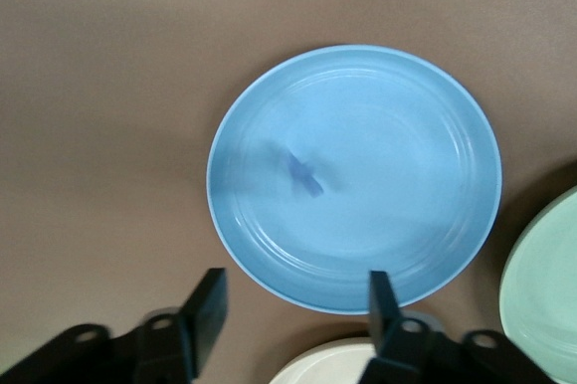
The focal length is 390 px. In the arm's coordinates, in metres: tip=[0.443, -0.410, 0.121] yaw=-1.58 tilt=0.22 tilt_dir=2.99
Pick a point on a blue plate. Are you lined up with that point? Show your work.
Blue plate: pixel (354, 164)
Where the gripper would land: (312, 187)
Gap right in the image: about 0.031 m
Gap up in the image: about 0.018 m
Image right, in the arm's axes = (cos(yaw), sin(yaw)) = (cos(-1.58), sin(-1.58)) = (-0.009, -1.000)
Image up, in the arm's axes = (-sin(yaw), cos(yaw)) = (1.000, -0.009)
Move = gap right * image right + gap up * image up = 0.031 * (-0.009, -1.000) + 0.018 * (1.000, -0.009) = (0.018, -0.031) m
Goal = tip + move = (0.443, -0.410) + (0.018, -0.031) = (0.461, -0.441) m
Length of the move = sqrt(0.018^2 + (-0.031)^2) = 0.036 m
Lined up (within 0.02 m)? 0.036 >= 0.02, so no
